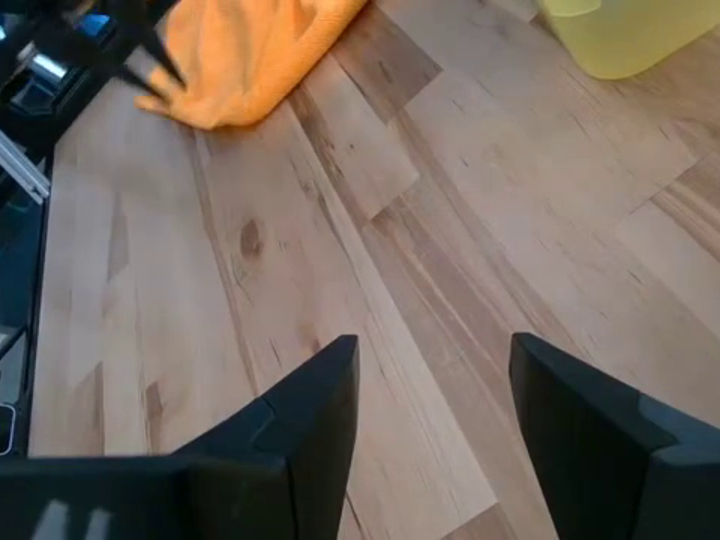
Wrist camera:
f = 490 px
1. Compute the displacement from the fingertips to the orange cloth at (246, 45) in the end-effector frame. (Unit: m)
The fingertips need to go 0.119 meters to the left, 0.087 meters up and 0.296 meters forward.
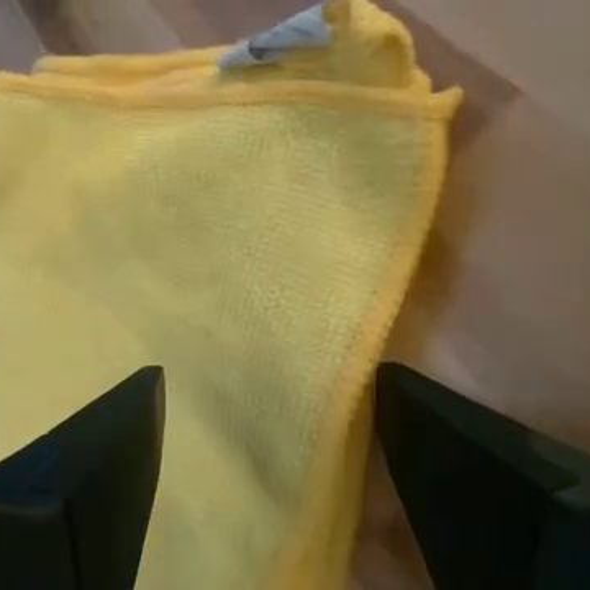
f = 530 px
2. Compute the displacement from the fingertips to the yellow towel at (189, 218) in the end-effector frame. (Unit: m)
The fingertips need to go 0.020 meters to the left, 0.026 meters up and 0.040 meters forward.
